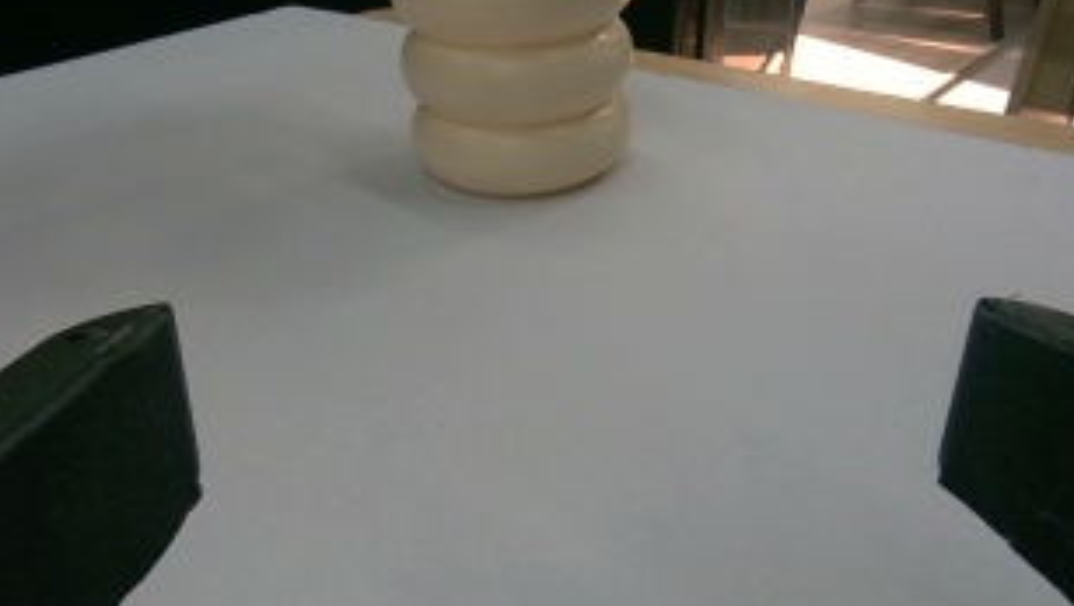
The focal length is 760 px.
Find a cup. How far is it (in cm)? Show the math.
Position in the image: (519, 71)
Edges: (404, 59), (631, 59)
Size in pixels = 631 - 404 = 227 px
True size: about 9.7 cm
Depth = focal length * true size / size in pixels = 760 * 9.7 / 227 = 32.5 cm
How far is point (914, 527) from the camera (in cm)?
18.0
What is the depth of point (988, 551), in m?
0.172
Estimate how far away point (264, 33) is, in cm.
62.3
